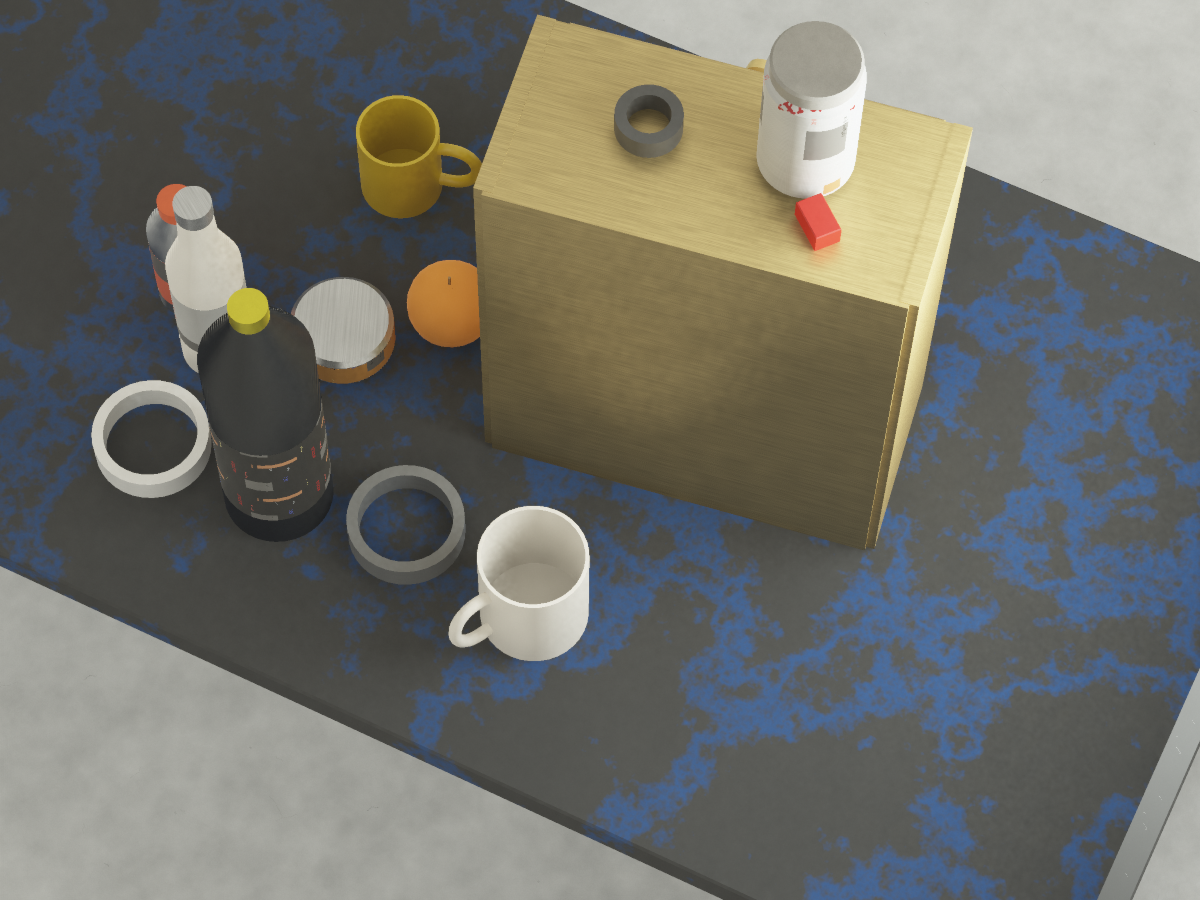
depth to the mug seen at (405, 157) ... 2.97 m
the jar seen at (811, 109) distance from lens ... 2.39 m
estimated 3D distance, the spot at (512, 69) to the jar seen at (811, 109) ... 0.67 m
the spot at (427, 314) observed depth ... 2.85 m
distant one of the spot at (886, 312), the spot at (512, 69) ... the spot at (512, 69)
